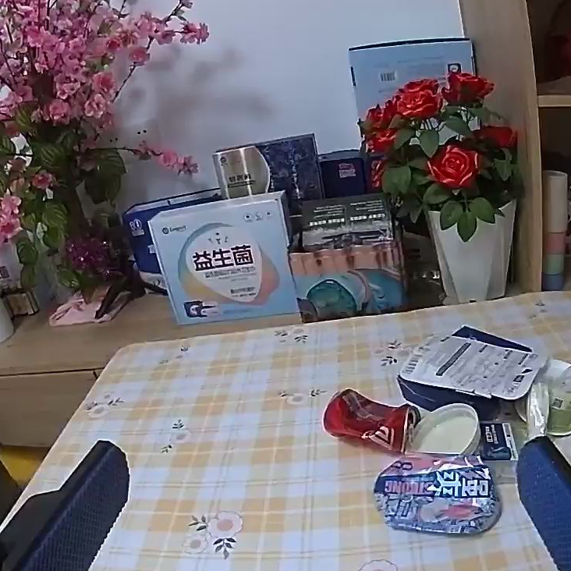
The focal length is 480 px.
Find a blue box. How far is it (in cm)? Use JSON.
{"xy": [224, 259], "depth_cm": 92.7}
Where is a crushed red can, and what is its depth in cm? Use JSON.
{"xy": [353, 417], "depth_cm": 54.1}
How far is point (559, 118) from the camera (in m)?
0.98
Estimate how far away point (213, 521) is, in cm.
47.2
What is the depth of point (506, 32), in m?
0.69
